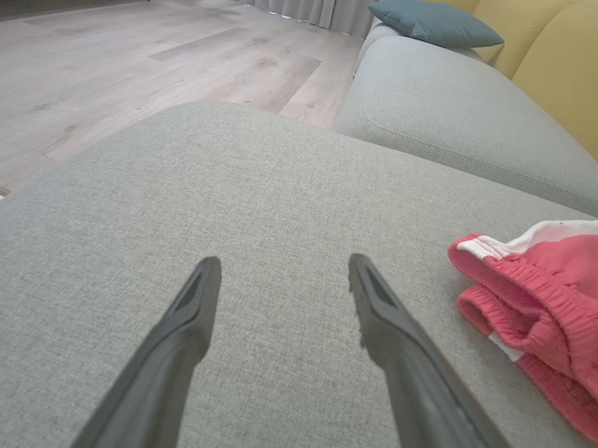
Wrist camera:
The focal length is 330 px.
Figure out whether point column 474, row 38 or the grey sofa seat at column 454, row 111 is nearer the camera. the grey sofa seat at column 454, row 111
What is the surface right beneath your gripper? It is a grey fabric seat, like that of a sofa.
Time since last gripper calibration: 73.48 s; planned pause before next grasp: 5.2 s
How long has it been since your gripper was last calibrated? It has been 73.48 s since my gripper was last calibrated.
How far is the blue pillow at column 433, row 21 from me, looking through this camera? roughly 1441 millimeters
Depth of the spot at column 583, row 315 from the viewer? roughly 163 millimeters
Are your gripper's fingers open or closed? Open
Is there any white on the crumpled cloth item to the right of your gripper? Yes, it has some white parts.
